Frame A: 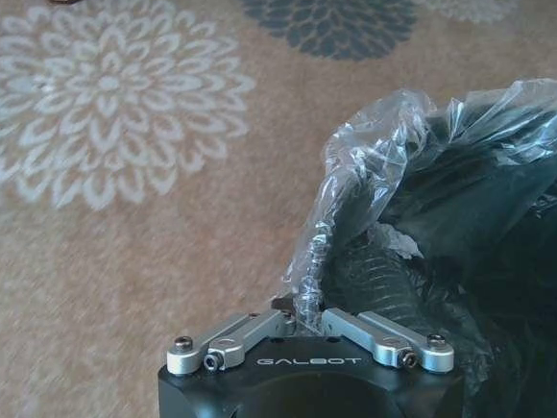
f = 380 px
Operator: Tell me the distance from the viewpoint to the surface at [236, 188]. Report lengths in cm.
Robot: Seen from the camera, the surface at [236, 188] lies at a depth of 54.0 cm.
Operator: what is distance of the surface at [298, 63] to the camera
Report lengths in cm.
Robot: The surface at [298, 63] appears at a camera distance of 67.8 cm.
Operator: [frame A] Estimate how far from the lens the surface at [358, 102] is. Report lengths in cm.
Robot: Looking through the camera, the surface at [358, 102] is about 65.6 cm away.
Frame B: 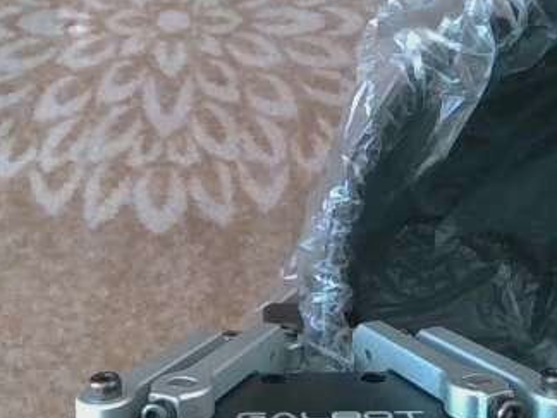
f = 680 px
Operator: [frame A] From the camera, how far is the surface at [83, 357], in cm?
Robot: The surface at [83, 357] lies at roughly 41.0 cm from the camera.
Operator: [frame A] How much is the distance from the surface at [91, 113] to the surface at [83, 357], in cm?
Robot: The real-world distance between the surface at [91, 113] and the surface at [83, 357] is approximately 34.5 cm.
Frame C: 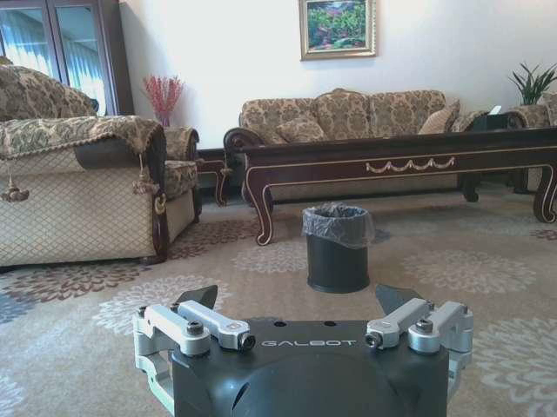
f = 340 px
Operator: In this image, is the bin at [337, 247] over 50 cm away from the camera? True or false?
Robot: True
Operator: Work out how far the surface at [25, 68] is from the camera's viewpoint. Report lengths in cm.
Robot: The camera sees the surface at [25, 68] at a depth of 170.1 cm.
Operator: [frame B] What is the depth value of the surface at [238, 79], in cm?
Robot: Seen from the camera, the surface at [238, 79] lies at a depth of 59.5 cm.
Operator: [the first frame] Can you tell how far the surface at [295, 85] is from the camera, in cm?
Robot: The surface at [295, 85] sits 65.0 cm from the camera.
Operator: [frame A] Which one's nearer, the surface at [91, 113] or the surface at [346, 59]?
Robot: Between the surface at [91, 113] and the surface at [346, 59], the one more in the foreground is the surface at [91, 113].
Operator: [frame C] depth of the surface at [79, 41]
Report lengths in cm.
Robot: The scene depth at the surface at [79, 41] is 312.5 cm.
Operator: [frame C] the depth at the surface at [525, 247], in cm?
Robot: The surface at [525, 247] sits 146.9 cm from the camera.
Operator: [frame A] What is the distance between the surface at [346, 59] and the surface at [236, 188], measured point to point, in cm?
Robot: The estimated distance from the surface at [236, 188] to the surface at [346, 59] is 34.7 cm.
